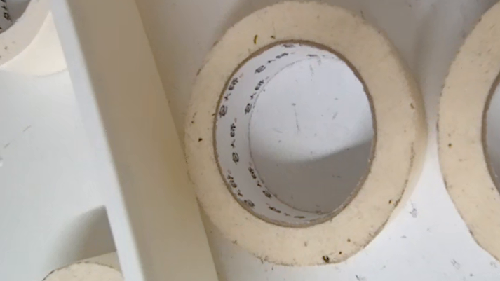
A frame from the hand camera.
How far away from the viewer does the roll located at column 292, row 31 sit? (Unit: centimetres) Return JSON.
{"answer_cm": 21.6}
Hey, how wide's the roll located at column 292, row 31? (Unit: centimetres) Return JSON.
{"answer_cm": 11.2}
